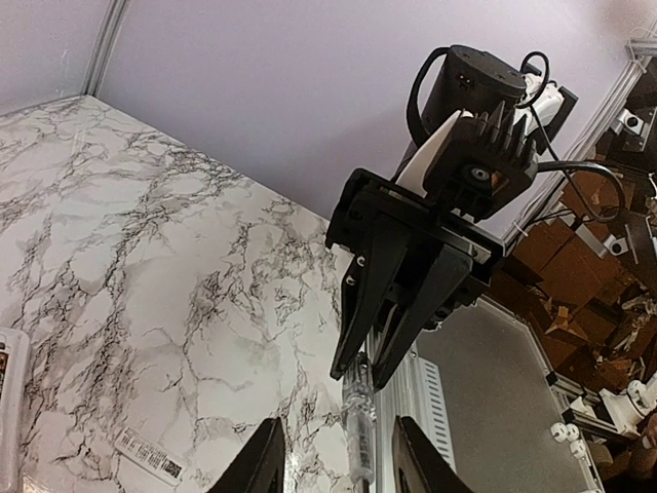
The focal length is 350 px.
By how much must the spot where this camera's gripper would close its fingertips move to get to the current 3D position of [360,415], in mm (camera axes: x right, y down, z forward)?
(9, 10, 32)

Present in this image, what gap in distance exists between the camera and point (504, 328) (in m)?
0.751

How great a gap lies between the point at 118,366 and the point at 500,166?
0.308 meters

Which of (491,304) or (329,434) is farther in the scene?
(491,304)

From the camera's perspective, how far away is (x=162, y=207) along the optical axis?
0.446 metres

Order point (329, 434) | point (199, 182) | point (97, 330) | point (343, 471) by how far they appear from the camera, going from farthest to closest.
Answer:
1. point (199, 182)
2. point (329, 434)
3. point (343, 471)
4. point (97, 330)

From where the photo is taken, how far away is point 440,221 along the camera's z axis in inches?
7.19

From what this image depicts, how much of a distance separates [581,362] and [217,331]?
281.4 centimetres

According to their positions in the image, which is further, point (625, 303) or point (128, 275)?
point (625, 303)

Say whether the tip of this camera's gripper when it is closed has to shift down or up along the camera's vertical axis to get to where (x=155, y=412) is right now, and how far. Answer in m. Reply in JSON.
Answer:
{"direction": "down", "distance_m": 0.076}

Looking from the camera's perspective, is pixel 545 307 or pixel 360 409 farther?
pixel 545 307

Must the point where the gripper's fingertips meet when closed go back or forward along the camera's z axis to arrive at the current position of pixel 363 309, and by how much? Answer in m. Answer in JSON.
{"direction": "forward", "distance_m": 0.065}

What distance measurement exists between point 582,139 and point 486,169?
71.8cm

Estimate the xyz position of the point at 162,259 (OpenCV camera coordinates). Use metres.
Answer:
(-0.202, 0.006, 0.373)

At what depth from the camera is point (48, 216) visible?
0.310 metres

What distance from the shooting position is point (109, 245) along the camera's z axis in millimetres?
339

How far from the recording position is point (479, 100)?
184mm

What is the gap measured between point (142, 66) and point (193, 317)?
60.1 cm

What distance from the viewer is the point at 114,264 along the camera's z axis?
325mm

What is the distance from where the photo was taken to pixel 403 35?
54.9cm

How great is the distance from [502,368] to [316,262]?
41.2 cm

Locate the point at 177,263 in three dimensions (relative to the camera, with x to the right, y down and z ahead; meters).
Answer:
(-0.187, 0.011, 0.383)

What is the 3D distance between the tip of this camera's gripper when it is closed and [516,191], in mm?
110

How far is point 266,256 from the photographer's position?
0.492 m

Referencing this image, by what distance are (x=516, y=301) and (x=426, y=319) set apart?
7.423 ft

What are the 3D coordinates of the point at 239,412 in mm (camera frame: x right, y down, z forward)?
(-85, 142, 282)

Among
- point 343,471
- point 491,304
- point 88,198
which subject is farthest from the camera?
point 491,304
